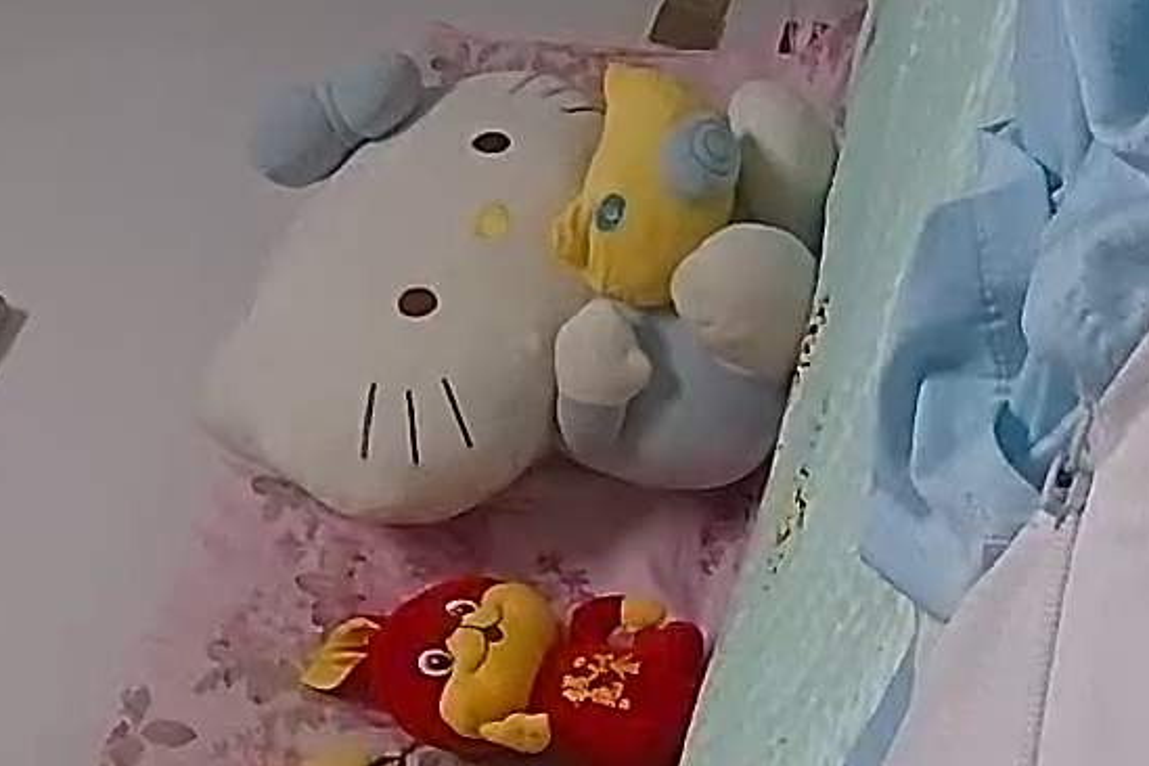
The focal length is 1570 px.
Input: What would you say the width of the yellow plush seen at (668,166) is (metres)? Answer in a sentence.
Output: In reality, the yellow plush seen at (668,166) is 0.13 m wide.
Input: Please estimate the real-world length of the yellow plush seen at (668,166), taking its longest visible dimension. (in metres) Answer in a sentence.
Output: The true length of the yellow plush seen at (668,166), not its pixel size, is 0.19 m.
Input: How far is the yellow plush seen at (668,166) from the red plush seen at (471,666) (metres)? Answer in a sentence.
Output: The distance of the yellow plush seen at (668,166) from the red plush seen at (471,666) is about 0.44 m.
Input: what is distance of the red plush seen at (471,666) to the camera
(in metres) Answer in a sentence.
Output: The estimated depth of the red plush seen at (471,666) from the camera is 1.26 m.
